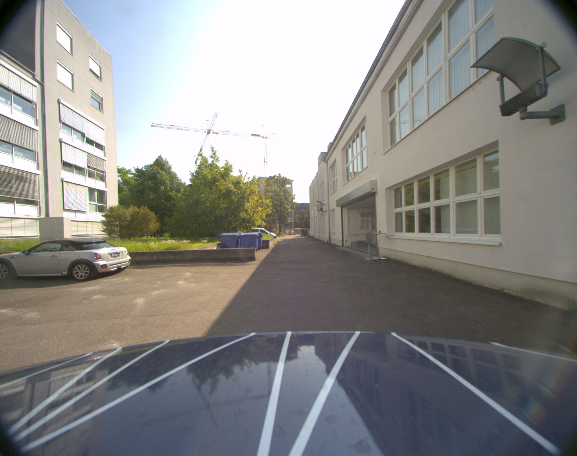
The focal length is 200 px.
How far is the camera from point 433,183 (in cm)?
638

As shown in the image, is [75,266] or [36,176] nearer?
[75,266]

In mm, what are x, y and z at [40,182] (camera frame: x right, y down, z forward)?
(-17478, -3312, 14226)

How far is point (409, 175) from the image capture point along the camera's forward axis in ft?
23.0

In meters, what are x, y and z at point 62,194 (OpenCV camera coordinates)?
(-17.71, -2.79, 15.81)

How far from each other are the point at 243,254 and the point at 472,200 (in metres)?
7.95

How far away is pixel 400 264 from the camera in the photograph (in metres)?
7.92

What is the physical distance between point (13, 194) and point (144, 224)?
7.63 m

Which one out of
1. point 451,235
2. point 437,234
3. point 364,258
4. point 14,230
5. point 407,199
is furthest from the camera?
point 14,230

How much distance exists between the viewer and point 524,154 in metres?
3.63

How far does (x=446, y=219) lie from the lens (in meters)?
6.28

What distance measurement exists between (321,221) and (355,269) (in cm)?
1816

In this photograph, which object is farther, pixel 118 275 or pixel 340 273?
pixel 118 275

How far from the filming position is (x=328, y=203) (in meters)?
20.5

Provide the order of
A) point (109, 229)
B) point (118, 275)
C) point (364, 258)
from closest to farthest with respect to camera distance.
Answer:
1. point (118, 275)
2. point (364, 258)
3. point (109, 229)

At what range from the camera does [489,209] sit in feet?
16.3

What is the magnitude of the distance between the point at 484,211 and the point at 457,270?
1.57 m

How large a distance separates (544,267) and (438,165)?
3357 mm

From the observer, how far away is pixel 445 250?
5548 mm

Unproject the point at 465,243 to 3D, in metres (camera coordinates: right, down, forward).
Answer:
(4.56, 0.34, 5.26)

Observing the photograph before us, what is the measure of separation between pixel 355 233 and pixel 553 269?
504 inches

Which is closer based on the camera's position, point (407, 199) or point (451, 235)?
point (451, 235)

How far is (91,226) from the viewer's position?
719 inches
